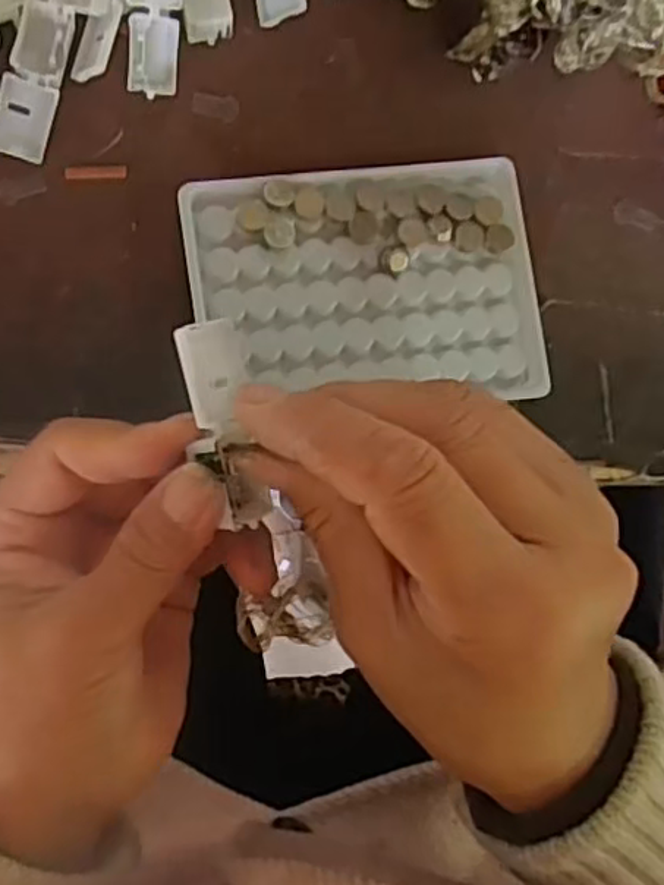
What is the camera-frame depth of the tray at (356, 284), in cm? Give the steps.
Opposite edges: (187, 279), (534, 279)
Real size parallel to the image plane ≈ 13.0 cm
Size in the image = 534 - 187 = 347 px
Focal length ≈ 850 px
Distance = focal length · real size / size in the image = 850 · 13.0 / 347 = 31.8 cm
